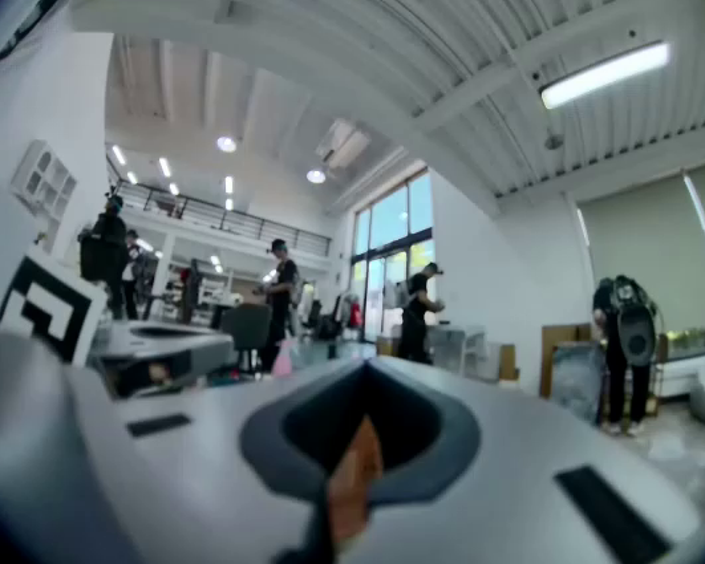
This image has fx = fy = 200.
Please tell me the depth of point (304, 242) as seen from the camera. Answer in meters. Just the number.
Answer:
7.18
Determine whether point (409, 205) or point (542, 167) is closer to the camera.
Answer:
point (542, 167)
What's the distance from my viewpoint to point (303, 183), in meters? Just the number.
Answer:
6.96
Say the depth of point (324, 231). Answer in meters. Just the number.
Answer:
7.60
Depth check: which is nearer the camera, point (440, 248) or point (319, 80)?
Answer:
point (319, 80)
